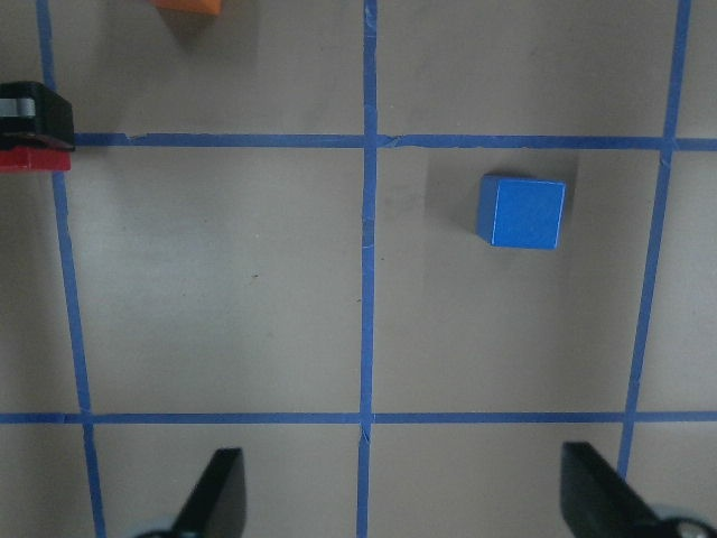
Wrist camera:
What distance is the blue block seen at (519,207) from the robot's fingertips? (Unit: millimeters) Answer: 260 millimeters
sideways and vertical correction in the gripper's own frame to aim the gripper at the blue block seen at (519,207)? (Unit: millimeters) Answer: 102 millimeters right and 77 millimeters up
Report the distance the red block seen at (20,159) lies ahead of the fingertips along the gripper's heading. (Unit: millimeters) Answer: 189 millimeters
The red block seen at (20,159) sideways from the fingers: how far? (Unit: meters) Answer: 0.233 meters left
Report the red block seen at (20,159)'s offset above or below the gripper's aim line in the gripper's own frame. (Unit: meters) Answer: 0.108 meters up
